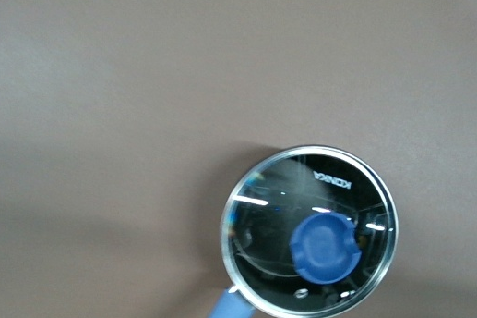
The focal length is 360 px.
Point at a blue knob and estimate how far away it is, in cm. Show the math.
Location: (324, 249)
Endpoints: (316, 212), (333, 283)
Size in the image = √((333 − 316)² + (283 − 212)²) = 73 px
Real size ≈ 6.3 cm
Distance from the camera = focal length × real size ÷ size in the image = 360 × 6.3 ÷ 73 = 31.1 cm
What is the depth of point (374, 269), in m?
0.36
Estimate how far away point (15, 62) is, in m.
0.37
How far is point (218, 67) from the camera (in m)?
0.39
